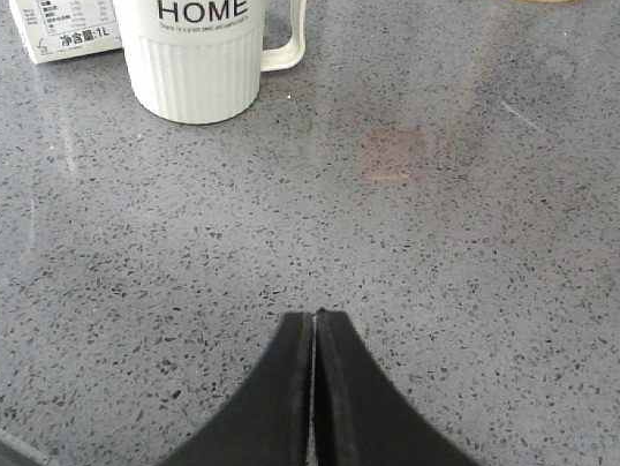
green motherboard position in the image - can't see any green motherboard
the point at (239, 103) observed depth - 33 cm
the milk depth (from camera) - 32 cm
